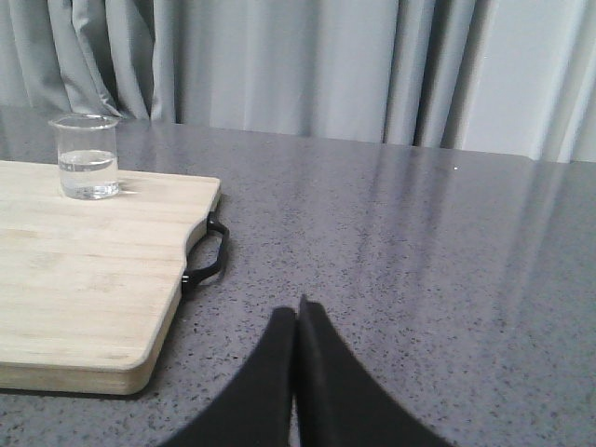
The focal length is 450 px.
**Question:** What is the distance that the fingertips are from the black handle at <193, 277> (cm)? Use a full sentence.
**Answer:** The Euclidean distance from the gripper fingertips to the black handle at <193, 277> is 18.3cm.

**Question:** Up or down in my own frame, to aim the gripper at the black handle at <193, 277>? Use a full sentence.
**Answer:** To aim directly at the black handle at <193, 277>, the end effector must shift, in its own frame, down.

